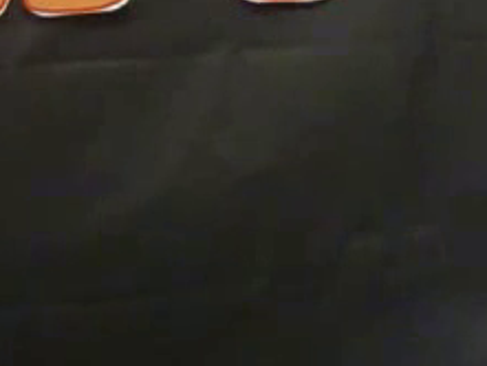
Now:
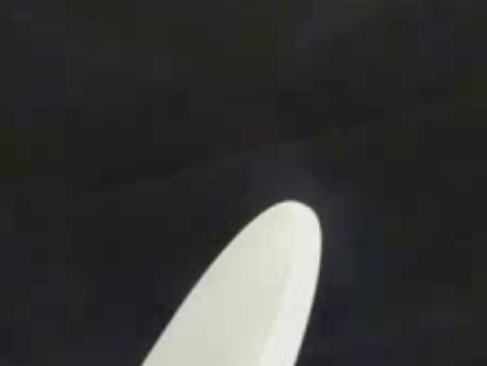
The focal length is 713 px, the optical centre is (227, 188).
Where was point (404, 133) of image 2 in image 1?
[156, 308]
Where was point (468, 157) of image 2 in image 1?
[213, 338]
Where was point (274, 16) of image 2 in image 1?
[60, 189]
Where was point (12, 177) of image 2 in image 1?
out of view
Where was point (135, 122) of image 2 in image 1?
out of view
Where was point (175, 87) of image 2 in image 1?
out of view
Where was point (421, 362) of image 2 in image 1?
out of view
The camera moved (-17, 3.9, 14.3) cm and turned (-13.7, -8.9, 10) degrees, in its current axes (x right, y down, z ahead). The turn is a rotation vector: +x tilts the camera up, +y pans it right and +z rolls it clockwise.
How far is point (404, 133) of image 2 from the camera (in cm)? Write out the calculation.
Same point in image 1: (156, 308)
Lens distortion: too large to triangulate
Depth by eye ≈ 96.8 cm
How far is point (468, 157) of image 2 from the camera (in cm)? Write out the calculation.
Same point in image 1: (213, 338)
Lens distortion: too large to triangulate
Depth by eye ≈ 97.4 cm
